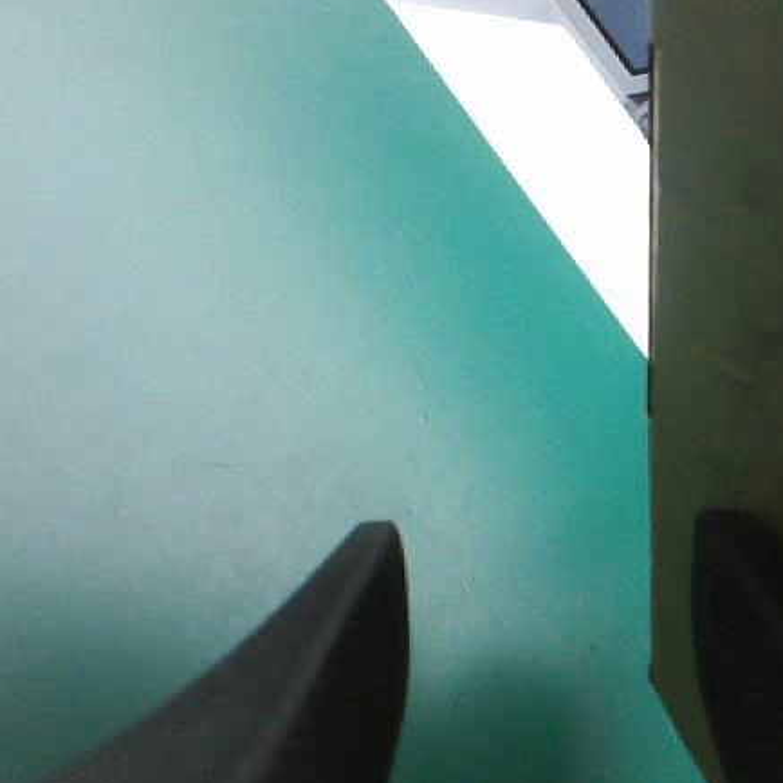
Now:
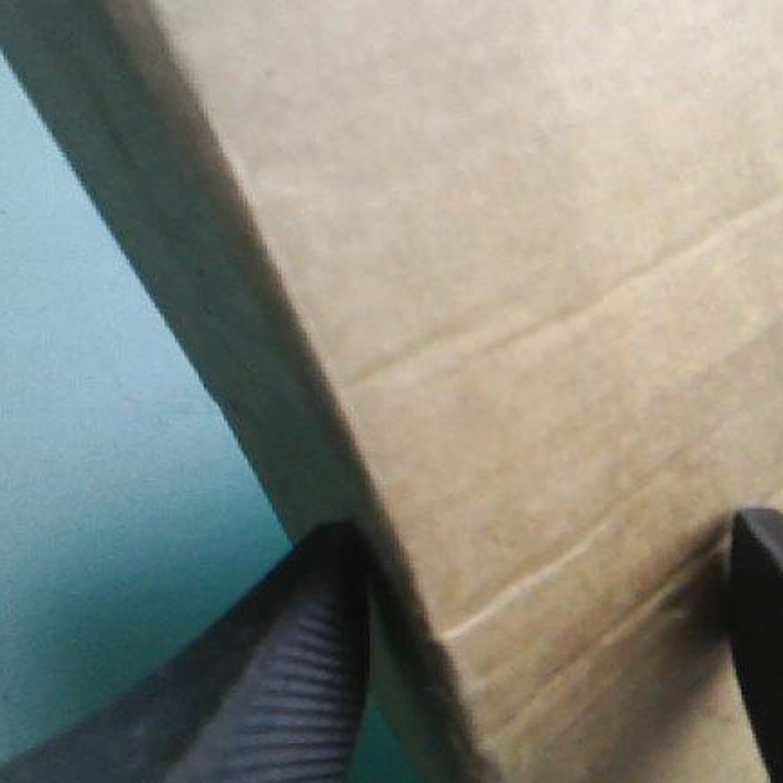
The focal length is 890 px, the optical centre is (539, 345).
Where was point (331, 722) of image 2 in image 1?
on the gripper
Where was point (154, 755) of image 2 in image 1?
on the gripper
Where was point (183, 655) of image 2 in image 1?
on the gripper
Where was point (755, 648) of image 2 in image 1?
on the gripper
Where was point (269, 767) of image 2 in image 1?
on the gripper
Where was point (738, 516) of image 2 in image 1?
on the gripper
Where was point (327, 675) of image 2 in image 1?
on the gripper
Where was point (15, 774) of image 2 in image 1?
on the gripper
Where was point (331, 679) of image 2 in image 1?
on the gripper
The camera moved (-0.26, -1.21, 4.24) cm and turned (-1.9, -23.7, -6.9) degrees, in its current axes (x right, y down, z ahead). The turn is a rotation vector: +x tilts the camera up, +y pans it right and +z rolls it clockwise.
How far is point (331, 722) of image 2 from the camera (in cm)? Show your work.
In image 1: it moves with the camera, so can't triangulate
Estimated depth ≈ 10.0 cm
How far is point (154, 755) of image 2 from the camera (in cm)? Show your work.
In image 1: it moves with the camera, so can't triangulate
Estimated depth ≈ 6.8 cm
